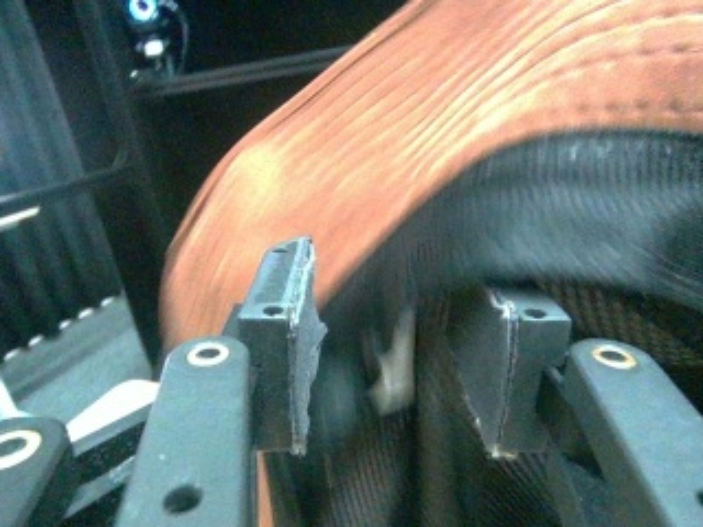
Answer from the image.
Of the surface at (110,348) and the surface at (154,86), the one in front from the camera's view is the surface at (154,86).
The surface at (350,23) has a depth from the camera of 3.8 feet.
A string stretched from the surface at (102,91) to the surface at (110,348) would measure 3.9 feet.
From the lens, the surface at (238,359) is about 0.2 feet away.
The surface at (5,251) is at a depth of 6.5 feet.
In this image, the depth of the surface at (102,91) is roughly 4.1 feet.
